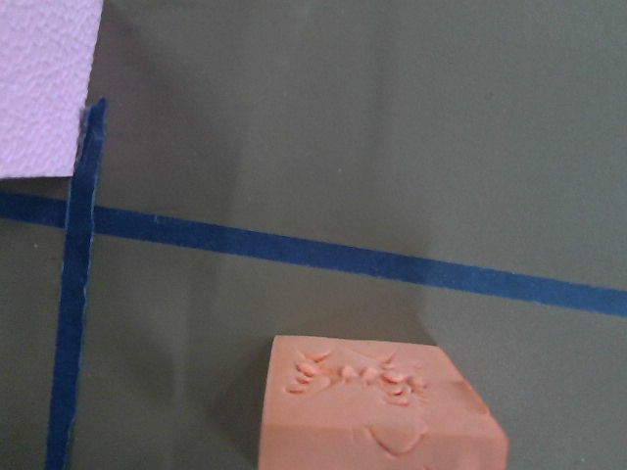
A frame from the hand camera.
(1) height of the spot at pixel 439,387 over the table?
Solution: ~3.5 cm
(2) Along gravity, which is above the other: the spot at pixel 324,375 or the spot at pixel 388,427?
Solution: the spot at pixel 388,427
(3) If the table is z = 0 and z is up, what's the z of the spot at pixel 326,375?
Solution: ~3.1 cm
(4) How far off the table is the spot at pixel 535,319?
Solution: ~0.0 cm
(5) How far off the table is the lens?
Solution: ~16.1 cm
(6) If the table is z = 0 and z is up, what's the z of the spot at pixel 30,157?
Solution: ~2.9 cm
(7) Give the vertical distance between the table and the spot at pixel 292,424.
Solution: ~5.7 cm
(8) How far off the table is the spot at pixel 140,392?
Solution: ~0.0 cm
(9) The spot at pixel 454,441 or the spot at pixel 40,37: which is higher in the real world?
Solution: the spot at pixel 454,441
